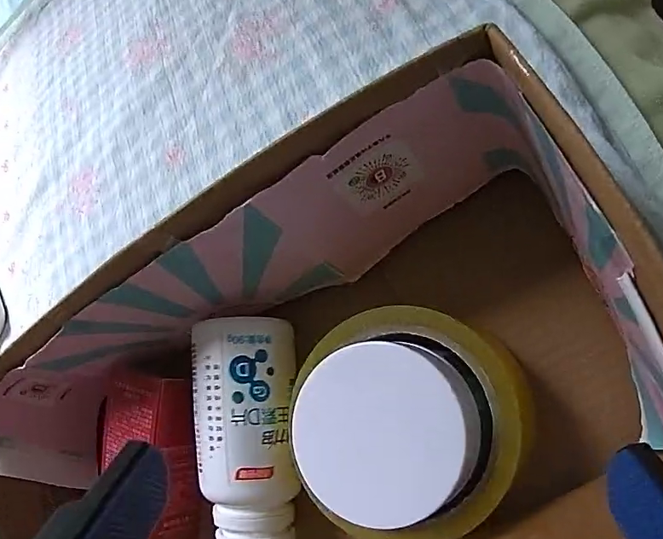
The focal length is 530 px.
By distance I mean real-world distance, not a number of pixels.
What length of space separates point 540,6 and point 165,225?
0.717 feet

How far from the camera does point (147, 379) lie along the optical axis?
247 millimetres

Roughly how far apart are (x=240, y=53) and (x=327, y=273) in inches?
7.21

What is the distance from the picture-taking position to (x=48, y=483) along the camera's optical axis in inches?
9.89

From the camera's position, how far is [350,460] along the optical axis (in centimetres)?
18.0

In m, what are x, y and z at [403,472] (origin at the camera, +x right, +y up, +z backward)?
(0.024, -0.070, -0.170)

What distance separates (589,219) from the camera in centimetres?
14.4

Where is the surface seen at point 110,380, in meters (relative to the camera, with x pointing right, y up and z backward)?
(-0.120, -0.058, -0.259)

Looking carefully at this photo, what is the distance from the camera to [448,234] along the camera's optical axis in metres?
0.232

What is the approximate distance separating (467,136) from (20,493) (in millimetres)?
289

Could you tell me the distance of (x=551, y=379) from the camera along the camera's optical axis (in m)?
0.198

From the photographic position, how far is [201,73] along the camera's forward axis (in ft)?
1.114

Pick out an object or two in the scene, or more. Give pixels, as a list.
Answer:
- shiny yellow tape ring (502, 399)

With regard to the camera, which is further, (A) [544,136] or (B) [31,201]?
(B) [31,201]

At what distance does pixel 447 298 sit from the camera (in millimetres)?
227

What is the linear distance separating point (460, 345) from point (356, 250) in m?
0.068

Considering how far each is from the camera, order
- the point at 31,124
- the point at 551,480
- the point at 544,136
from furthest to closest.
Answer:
the point at 31,124, the point at 551,480, the point at 544,136

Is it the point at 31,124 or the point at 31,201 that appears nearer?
the point at 31,201
